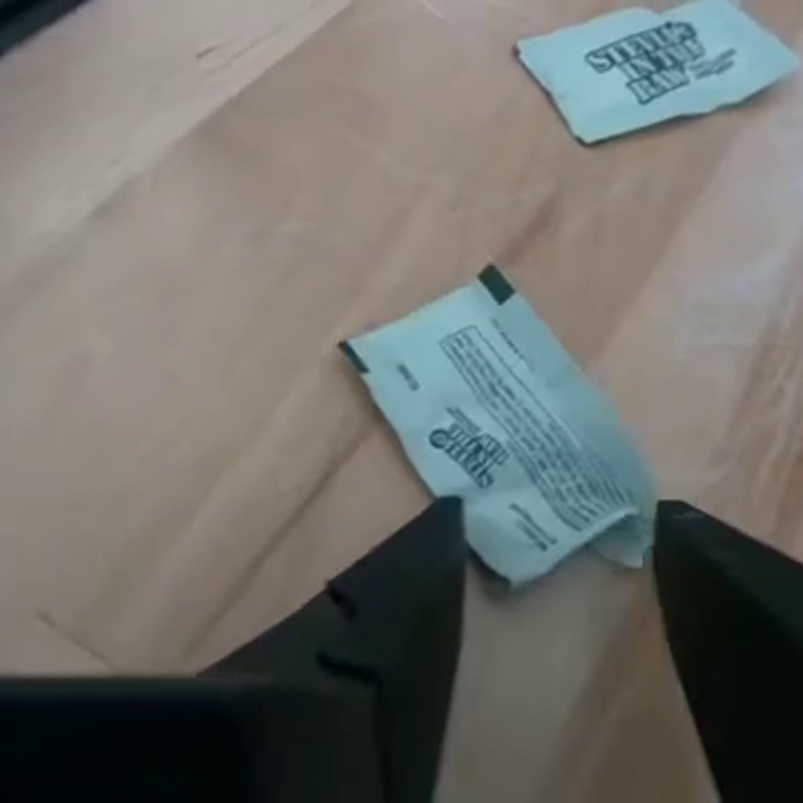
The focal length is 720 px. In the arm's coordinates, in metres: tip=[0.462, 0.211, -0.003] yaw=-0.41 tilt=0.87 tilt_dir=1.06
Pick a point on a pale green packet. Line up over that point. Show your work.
Pale green packet: pixel (498, 413)
Spot straight below the gripper: (554, 529)
Error right in the image: about -0.009 m
Error up in the image: about 0.019 m
Image right, in the arm's axes = (cos(yaw), sin(yaw)) = (cos(-0.41), sin(-0.41)) = (0.917, -0.399)
Image up, in the arm's axes = (-sin(yaw), cos(yaw)) = (0.399, 0.917)
Move = error right * image right + error up * image up = -0.009 * (0.917, -0.399) + 0.019 * (0.399, 0.917) = (-0.001, 0.021) m
Goal = tip + move = (0.462, 0.211) + (-0.001, 0.021) = (0.461, 0.232) m
Distance to move = sqrt((-0.001)^2 + 0.021^2) = 0.021 m
Lined up before moving (within 0.02 m)? 0.021 >= 0.02, so no
